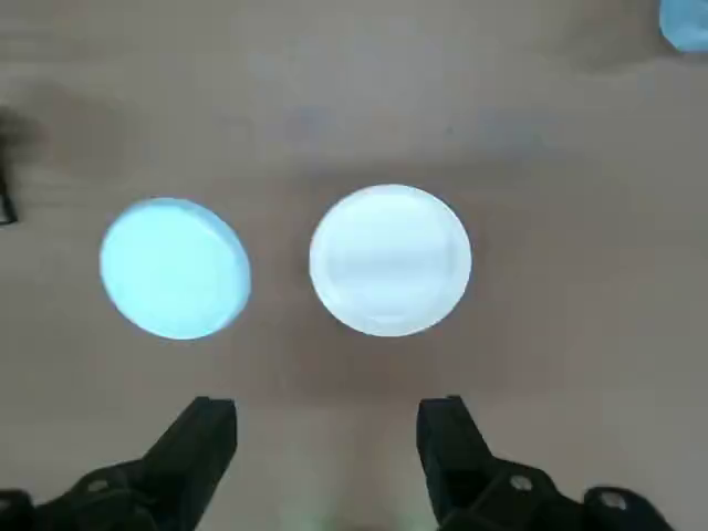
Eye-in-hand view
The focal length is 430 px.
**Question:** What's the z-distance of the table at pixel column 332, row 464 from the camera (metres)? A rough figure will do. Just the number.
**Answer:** 0.62

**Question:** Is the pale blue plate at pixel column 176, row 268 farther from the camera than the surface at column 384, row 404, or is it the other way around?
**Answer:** surface at column 384, row 404

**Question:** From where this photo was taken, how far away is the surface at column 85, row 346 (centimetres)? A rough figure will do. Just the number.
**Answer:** 57

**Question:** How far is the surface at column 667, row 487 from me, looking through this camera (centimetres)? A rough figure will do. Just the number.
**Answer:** 62

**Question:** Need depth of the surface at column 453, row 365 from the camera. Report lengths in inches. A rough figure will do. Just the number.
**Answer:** 22

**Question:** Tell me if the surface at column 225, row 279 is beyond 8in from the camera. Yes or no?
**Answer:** yes

